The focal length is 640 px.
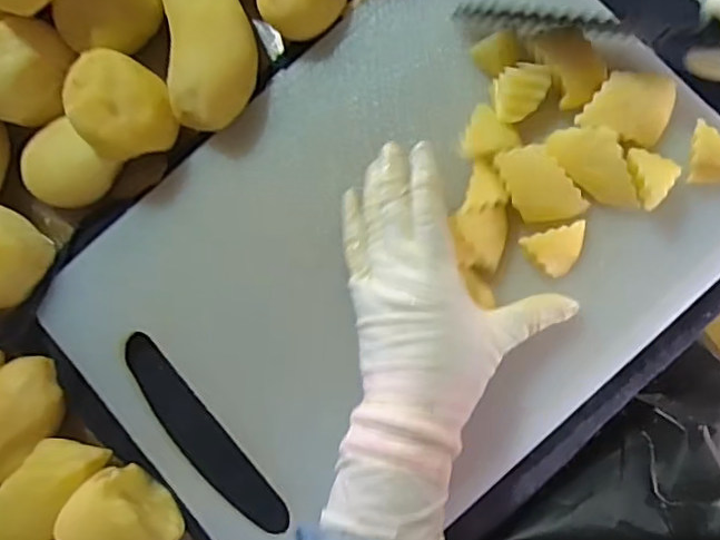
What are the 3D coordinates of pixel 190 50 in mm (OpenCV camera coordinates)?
(-95, -129, 398)

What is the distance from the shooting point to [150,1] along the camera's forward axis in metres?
0.424

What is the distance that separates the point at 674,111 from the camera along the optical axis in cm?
35.4

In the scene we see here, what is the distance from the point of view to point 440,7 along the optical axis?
0.399m

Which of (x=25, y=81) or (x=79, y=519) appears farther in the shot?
(x=25, y=81)

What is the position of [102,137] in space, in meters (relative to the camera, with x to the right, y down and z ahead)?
(-0.142, -0.075, 0.392)

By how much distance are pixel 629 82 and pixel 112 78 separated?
0.987 feet

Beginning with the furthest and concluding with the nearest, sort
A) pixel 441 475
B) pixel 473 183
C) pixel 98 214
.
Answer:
1. pixel 98 214
2. pixel 473 183
3. pixel 441 475

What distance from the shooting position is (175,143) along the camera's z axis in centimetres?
43.1

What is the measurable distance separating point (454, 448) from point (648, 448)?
0.443ft

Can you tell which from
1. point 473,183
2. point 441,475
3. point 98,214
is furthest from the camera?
point 98,214

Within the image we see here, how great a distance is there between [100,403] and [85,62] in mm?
207

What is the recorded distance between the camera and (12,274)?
431mm

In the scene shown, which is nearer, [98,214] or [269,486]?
[269,486]

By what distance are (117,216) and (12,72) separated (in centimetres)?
10.1

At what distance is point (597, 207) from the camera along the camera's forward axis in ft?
1.187

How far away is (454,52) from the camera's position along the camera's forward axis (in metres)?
0.390

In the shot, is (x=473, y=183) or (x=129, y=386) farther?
(x=129, y=386)

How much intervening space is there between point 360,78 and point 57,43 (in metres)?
0.189

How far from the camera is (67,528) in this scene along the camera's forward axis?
383 mm

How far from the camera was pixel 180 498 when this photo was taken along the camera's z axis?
1.344ft

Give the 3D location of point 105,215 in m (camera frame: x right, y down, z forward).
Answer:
(-0.158, -0.035, 0.442)

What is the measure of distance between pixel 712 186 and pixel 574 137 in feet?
0.281
